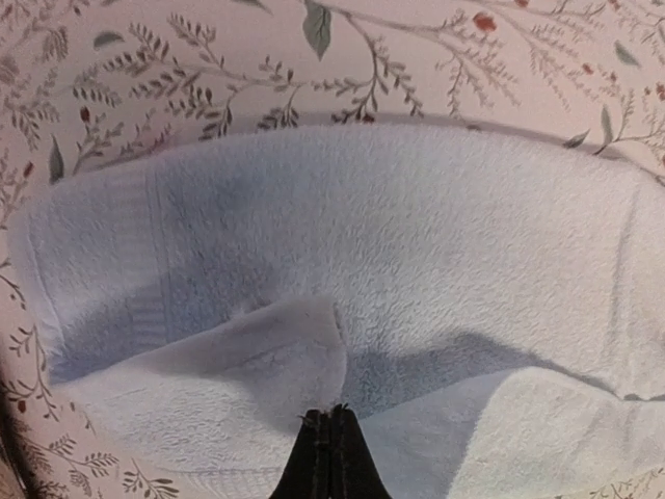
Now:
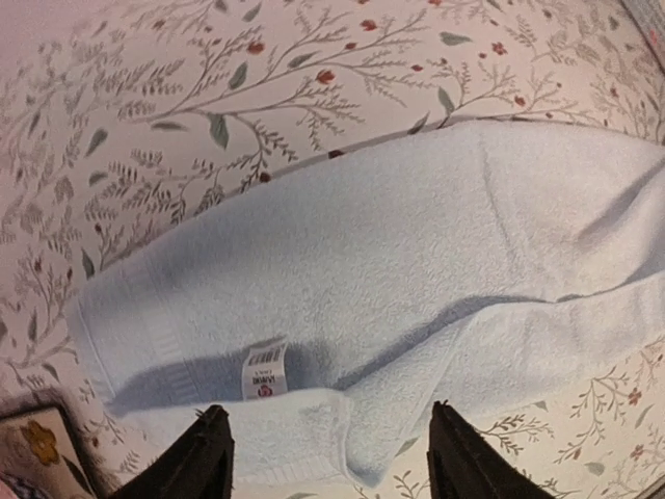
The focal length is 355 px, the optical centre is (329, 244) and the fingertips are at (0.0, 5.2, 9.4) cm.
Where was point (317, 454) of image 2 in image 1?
out of view
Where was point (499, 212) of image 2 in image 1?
[620, 284]
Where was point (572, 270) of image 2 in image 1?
[648, 373]
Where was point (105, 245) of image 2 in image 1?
[89, 142]
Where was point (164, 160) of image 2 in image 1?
[217, 43]
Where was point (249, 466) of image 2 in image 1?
out of view
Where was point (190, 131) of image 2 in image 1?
[272, 13]
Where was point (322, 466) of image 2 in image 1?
out of view
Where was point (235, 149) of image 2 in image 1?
[335, 64]
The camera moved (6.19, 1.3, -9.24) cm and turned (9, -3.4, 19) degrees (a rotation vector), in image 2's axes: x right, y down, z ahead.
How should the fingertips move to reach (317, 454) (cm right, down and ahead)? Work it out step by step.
Same point in image 1: out of view, so can't triangulate
Depth: about 19.0 cm
Right of the camera: about -0.7 cm
Down from the camera: about 12.8 cm
From the fingertips = (right, down, depth) - fingertips = (-0.7, 12.8, 19.0) - (0.0, 5.2, 9.4) = (-0.7, 7.6, 9.6) cm
Between the fingers? no
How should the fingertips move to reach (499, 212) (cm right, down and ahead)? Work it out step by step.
Same point in image 1: (620, 284)
Lens distortion: too large to triangulate
Depth: about 25.1 cm
Right of the camera: about 13.1 cm
Down from the camera: about -2.5 cm
From the fingertips = (right, down, depth) - fingertips = (13.1, -2.5, 25.1) - (0.0, 5.2, 9.4) = (13.1, -7.7, 15.7) cm
Between the fingers? no
